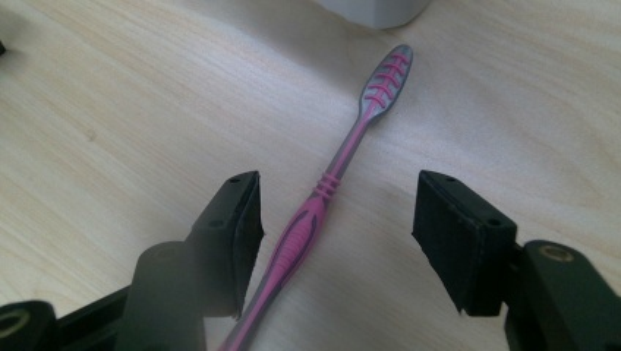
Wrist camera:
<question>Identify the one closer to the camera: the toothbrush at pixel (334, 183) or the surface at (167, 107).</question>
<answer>The toothbrush at pixel (334, 183).</answer>
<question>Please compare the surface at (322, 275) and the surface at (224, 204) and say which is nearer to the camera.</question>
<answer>The surface at (224, 204).</answer>
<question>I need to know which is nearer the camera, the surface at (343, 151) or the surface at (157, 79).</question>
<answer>The surface at (343, 151).</answer>
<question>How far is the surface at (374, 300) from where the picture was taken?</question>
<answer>13.3 centimetres.</answer>
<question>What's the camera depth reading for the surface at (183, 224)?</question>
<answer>14.8 centimetres.</answer>
